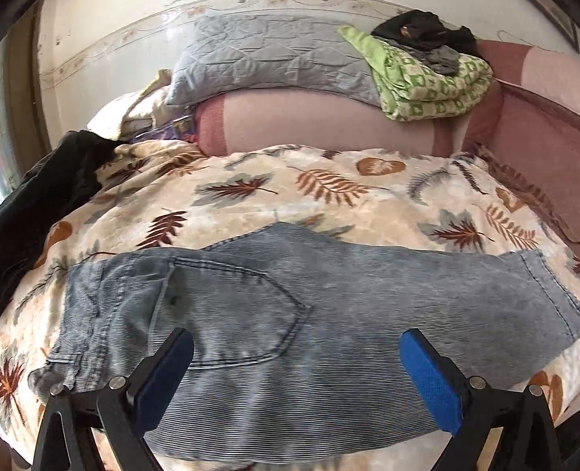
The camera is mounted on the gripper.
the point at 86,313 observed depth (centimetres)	16.6
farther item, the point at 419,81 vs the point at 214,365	point at 419,81
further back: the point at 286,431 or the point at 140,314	point at 140,314
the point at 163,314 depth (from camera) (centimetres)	16.6
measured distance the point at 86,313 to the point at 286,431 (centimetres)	20.7
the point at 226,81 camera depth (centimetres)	55.3
